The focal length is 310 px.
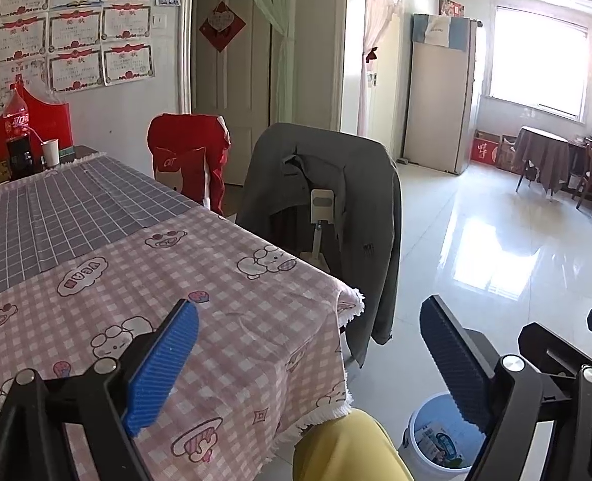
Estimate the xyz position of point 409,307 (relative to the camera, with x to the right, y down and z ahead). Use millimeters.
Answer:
(514, 313, 1356)

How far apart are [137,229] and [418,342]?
1.110 m

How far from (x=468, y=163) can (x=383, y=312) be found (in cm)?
328.3

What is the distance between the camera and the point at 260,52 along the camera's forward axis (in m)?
2.028

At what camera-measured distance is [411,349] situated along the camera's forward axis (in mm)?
1136

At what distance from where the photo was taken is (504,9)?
271.9 cm

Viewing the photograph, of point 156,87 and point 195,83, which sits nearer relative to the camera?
point 156,87

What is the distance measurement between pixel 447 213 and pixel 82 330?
2429mm

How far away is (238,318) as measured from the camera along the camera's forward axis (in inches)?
12.87

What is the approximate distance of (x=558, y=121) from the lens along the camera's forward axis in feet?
9.413

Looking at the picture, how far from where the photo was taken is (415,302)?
1.386 m

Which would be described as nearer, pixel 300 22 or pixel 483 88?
pixel 300 22

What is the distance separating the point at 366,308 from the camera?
32.36 inches

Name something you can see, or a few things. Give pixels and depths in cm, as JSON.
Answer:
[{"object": "grey jacket", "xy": [368, 217], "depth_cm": 75.2}, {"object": "bench", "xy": [53, 268], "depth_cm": 37.2}]

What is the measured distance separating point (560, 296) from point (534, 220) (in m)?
1.134

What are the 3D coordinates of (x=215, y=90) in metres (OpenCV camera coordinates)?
(-0.666, -1.197, 2.286)

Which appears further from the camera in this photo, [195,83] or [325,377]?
[195,83]

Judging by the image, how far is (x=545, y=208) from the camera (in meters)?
2.412
